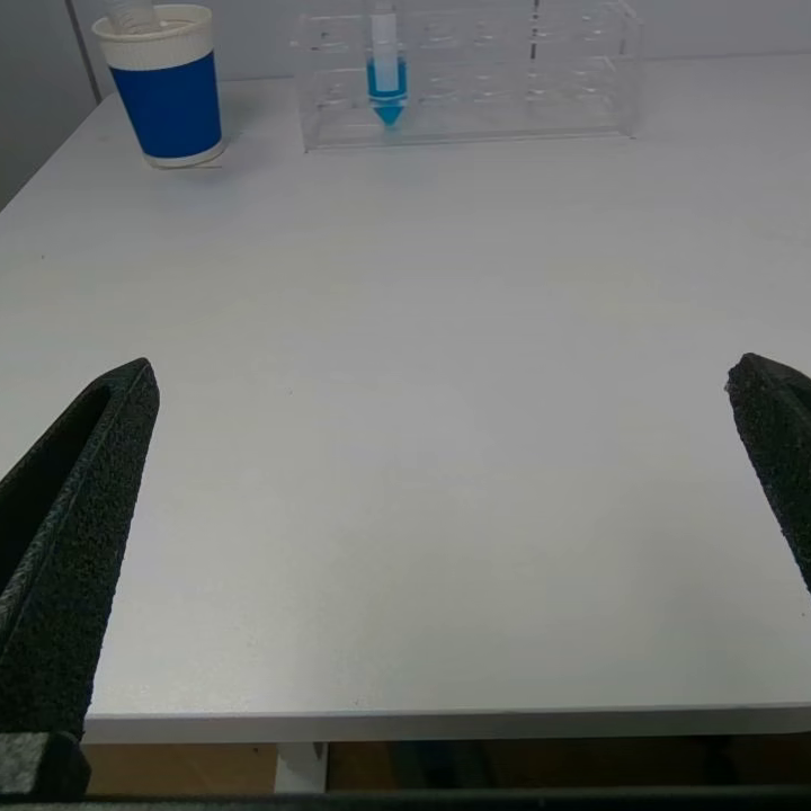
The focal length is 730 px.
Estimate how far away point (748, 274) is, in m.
0.379
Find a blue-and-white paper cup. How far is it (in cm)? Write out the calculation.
Position in the image: (163, 65)
Endpoints: (121, 98), (215, 74)
Apparent span = √((215 - 121)² + (98 - 74)²) = 97 px
Real span ≈ 6.5 cm
Distance = focal length · real span / apparent span = 730 · 6.5 / 97 = 48.9 cm
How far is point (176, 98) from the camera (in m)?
0.485
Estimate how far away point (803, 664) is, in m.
0.219
